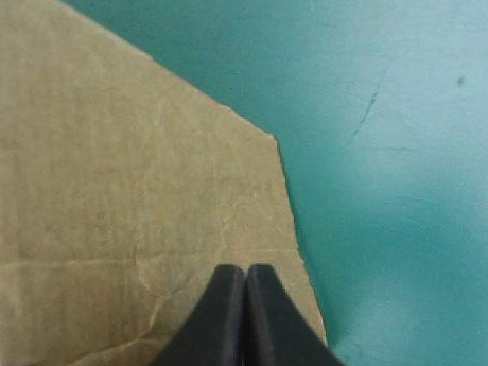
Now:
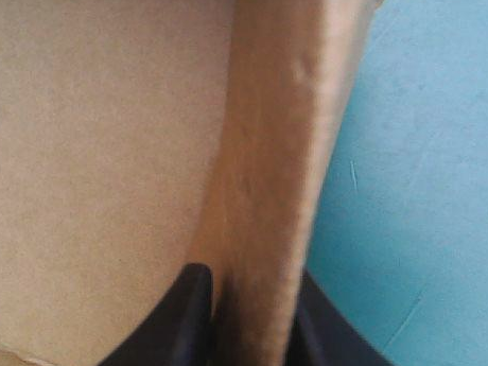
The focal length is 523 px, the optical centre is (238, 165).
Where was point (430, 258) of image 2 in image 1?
[380, 64]
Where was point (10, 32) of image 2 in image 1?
out of view
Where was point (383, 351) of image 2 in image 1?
[347, 147]
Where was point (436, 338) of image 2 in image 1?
[390, 129]
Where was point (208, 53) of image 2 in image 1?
out of view
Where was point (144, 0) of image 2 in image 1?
out of view
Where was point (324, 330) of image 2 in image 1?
on the gripper
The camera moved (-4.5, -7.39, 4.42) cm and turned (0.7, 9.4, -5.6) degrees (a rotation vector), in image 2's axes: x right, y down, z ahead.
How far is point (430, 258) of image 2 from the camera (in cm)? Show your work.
Same point in image 1: (380, 64)
Lens distortion: small
With the camera's turn undone = (380, 64) rotated by (-0.7, -9.4, 5.6) degrees = (299, 83)
Disparity in y = 83 - 258 = -175 px
Pixels from centre = 83 - 165 = -82 px
Depth = (focal length * move down - pixels from centre * move ahead) / disparity = (523 * (-7.39) - (-82) * 4.42) / (-175) = (-3864.97 - (-362.44)) / (-175) = -3502.53 / (-175) = 20.0 cm
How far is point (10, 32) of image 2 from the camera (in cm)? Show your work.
Same point in image 1: out of view, so can't triangulate
Depth by eye: about 19.5 cm
